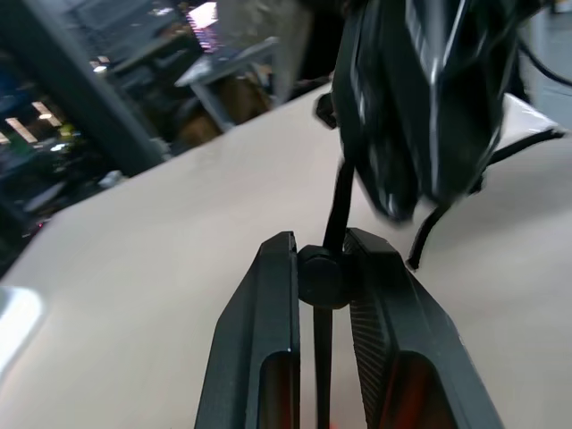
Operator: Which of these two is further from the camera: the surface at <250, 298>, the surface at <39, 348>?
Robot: The surface at <39, 348>
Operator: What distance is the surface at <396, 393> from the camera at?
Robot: 6cm
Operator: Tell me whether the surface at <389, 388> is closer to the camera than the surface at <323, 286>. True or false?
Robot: True
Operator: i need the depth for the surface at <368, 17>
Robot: 7cm
